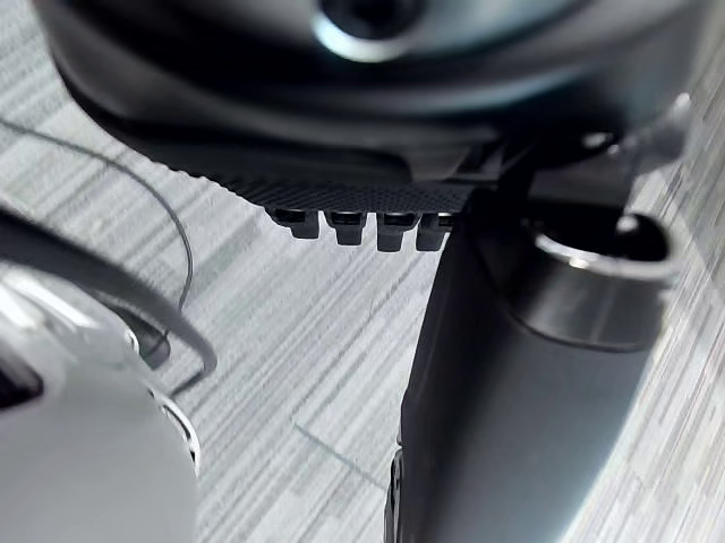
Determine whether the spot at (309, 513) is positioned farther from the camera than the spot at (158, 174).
Yes

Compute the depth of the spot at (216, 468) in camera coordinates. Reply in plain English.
The range from the camera to the spot at (216, 468) is 552 mm.

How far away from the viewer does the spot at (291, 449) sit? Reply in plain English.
From where the picture was taken, the spot at (291, 449) is about 604 mm away.

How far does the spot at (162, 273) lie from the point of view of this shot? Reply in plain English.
Relative to the camera, the spot at (162, 273) sits at a depth of 514 mm.

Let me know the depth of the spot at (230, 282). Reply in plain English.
The photo places the spot at (230, 282) at a depth of 557 mm.

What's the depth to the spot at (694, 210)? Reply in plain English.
The spot at (694, 210) is at a depth of 1194 mm.

